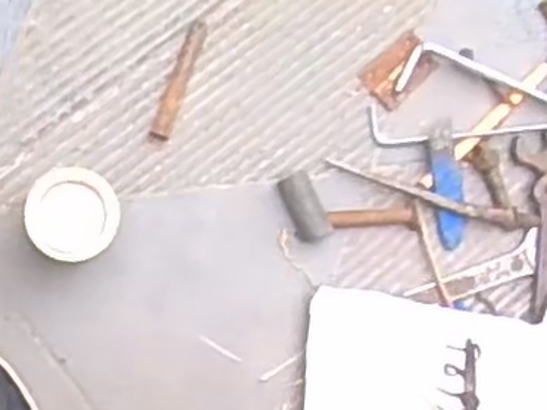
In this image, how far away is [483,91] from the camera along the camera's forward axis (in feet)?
2.170

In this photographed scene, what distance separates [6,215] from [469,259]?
31.0cm

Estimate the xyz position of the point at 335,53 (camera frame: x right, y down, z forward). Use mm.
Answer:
(40, -101, 641)

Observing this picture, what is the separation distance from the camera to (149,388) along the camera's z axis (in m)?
0.595

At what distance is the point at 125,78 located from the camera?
599 millimetres

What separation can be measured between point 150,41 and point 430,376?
0.282m

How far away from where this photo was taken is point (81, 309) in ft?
1.917

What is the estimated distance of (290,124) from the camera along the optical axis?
24.87 inches

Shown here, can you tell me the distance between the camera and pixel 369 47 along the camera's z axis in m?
0.645

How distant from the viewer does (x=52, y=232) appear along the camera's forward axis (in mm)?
523

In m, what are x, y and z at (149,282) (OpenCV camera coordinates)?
(-0.081, 0.050, 0.599)

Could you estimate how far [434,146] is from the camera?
645 mm

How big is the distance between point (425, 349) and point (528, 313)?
86 mm

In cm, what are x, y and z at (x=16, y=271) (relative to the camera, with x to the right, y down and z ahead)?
(-16.2, 4.2, 57.5)

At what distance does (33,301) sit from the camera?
1.891 feet
